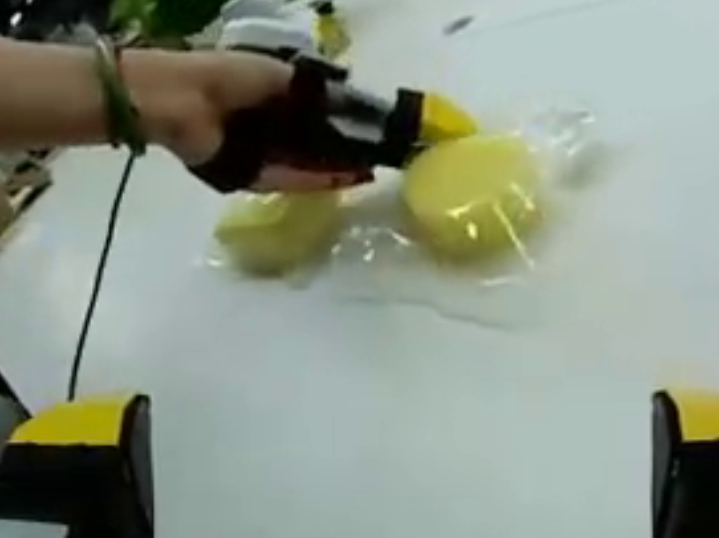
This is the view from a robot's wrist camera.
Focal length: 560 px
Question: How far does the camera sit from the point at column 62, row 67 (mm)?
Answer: The depth is 274 millimetres.

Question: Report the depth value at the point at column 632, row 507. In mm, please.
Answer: The depth is 173 millimetres.

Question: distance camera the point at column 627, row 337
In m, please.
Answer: Approximately 0.224 metres.

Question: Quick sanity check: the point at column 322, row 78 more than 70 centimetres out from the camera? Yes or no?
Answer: no

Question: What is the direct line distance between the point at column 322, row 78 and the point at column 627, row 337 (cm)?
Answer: Close to 23.0 centimetres.

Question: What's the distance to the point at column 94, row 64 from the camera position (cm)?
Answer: Approximately 28.4 centimetres.

